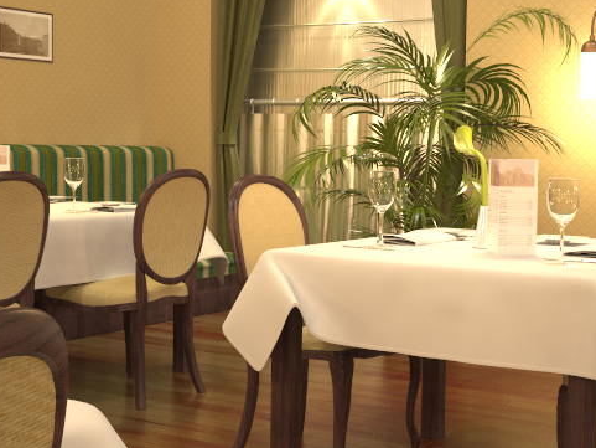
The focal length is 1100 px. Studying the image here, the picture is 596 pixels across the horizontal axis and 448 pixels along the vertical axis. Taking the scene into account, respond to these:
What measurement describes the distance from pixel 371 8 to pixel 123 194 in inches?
77.2

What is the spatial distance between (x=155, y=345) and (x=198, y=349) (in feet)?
0.83

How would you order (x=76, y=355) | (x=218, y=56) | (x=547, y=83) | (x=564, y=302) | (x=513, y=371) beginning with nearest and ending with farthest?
1. (x=564, y=302)
2. (x=513, y=371)
3. (x=76, y=355)
4. (x=547, y=83)
5. (x=218, y=56)

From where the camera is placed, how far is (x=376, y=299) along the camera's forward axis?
2.94 m

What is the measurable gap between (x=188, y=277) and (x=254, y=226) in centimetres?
100

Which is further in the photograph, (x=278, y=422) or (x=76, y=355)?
(x=76, y=355)

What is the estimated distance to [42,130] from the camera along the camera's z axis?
22.3ft

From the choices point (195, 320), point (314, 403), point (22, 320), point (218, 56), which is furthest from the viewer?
point (218, 56)

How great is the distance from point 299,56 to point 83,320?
7.48 feet

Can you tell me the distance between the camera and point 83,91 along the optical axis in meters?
7.05

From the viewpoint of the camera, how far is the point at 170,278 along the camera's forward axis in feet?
14.8

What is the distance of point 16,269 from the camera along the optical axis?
395 centimetres

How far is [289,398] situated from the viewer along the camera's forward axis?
126 inches

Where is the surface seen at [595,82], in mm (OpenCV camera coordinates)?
(1510, -719, 5469)

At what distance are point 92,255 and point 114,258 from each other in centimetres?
14

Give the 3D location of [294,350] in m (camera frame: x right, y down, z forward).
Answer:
(-0.01, 0.37, 3.20)

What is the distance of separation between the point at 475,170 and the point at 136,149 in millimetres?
2390

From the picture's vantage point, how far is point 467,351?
279cm

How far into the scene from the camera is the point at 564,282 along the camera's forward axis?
2.64 m

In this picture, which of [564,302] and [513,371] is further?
[513,371]

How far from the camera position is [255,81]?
7.38 metres

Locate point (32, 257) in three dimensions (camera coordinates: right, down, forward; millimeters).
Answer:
(-934, 118, 4004)

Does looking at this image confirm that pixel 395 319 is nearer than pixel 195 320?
Yes
